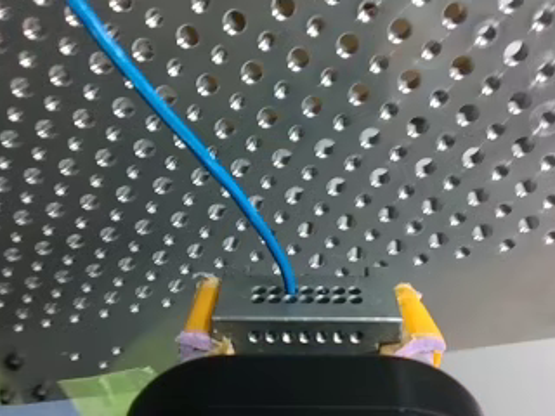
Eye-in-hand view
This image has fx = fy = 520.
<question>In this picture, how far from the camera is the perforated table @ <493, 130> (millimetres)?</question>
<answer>214 millimetres.</answer>
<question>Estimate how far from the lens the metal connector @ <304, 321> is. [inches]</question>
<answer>4.3 inches.</answer>
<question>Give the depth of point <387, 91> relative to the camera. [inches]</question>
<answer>8.3 inches.</answer>
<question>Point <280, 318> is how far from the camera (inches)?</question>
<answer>4.3 inches.</answer>
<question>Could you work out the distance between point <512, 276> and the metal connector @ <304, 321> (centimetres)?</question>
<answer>18.0 centimetres.</answer>
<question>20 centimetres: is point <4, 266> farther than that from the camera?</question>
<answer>Yes.</answer>
